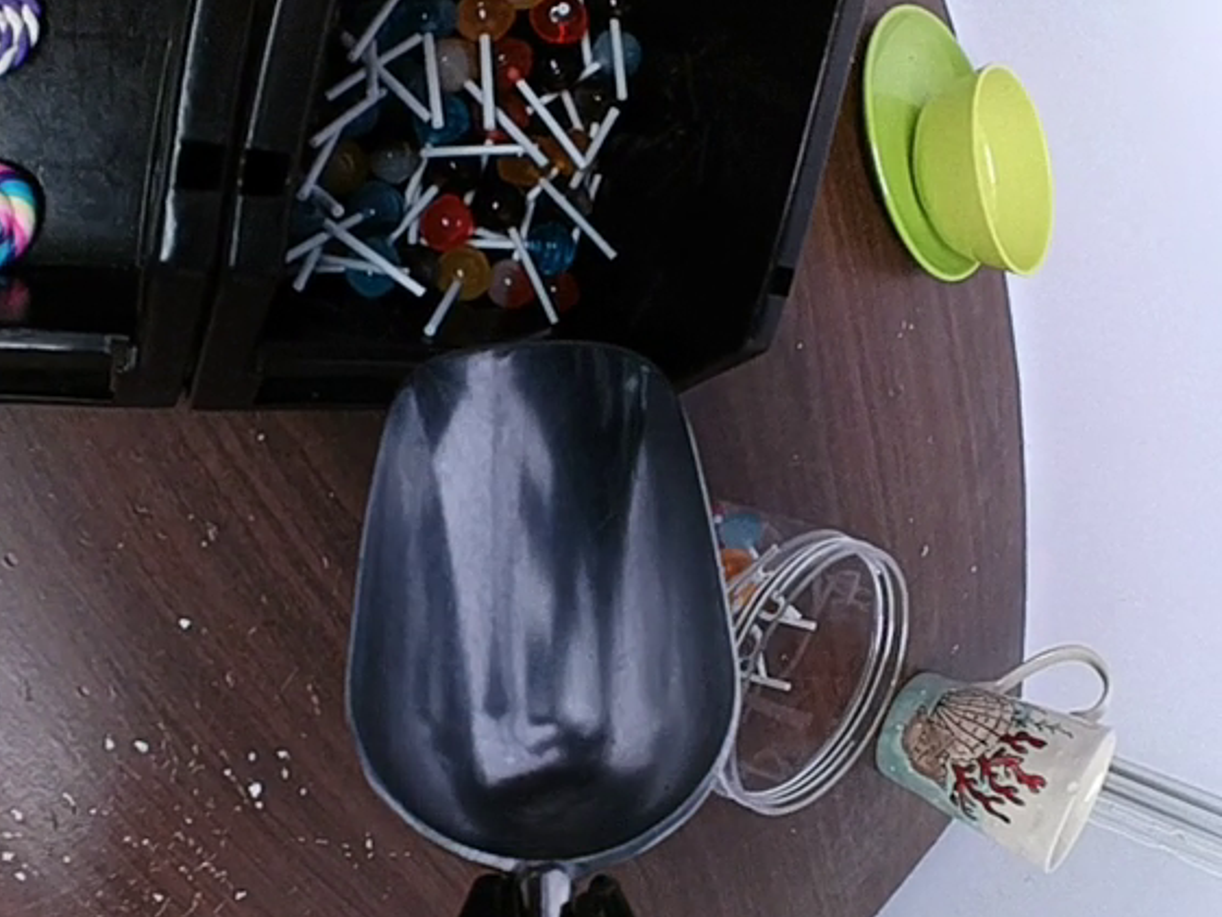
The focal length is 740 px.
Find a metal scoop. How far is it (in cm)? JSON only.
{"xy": [541, 682], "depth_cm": 10.9}
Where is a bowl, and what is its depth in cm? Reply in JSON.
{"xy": [972, 186], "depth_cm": 28.1}
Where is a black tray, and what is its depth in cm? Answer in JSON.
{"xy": [715, 153], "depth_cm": 16.0}
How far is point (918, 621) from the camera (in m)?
0.419
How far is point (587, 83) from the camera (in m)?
0.178
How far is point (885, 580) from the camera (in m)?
0.212
